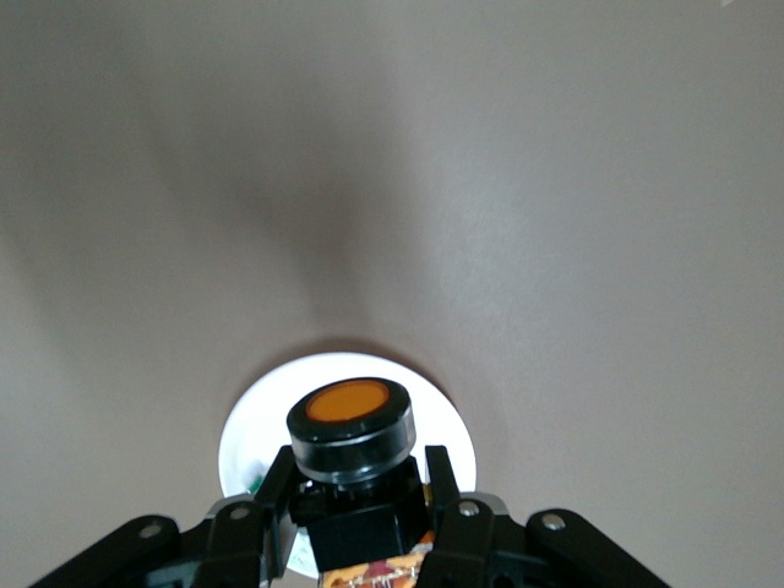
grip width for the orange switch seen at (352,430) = 3.3 cm
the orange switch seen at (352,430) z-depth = 11.9 cm
